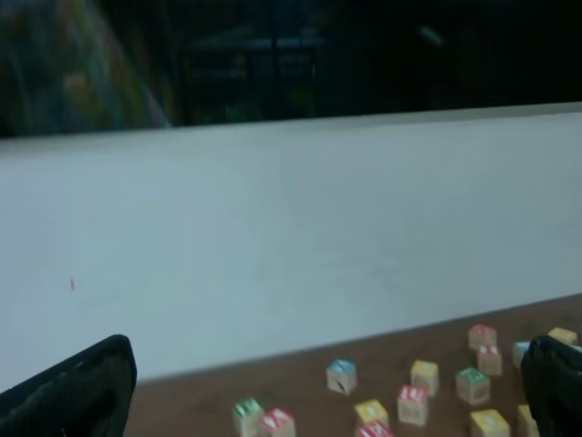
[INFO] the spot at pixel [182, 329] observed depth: 637 millimeters
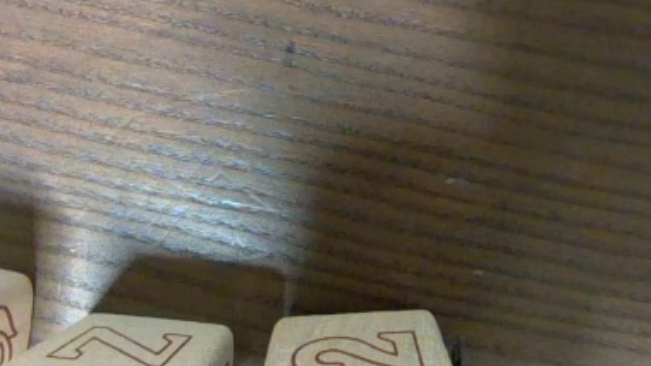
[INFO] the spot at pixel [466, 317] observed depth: 104 millimeters
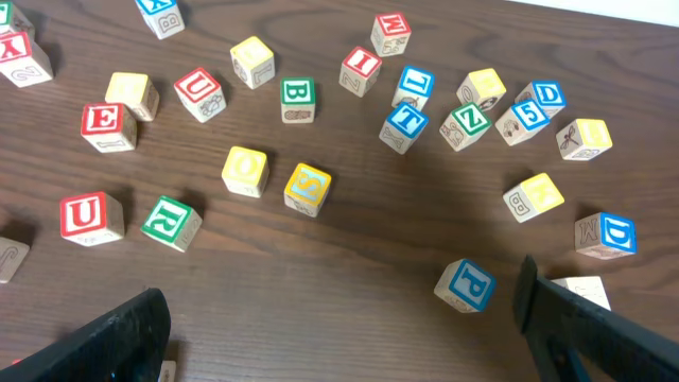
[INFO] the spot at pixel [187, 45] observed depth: 355 millimeters
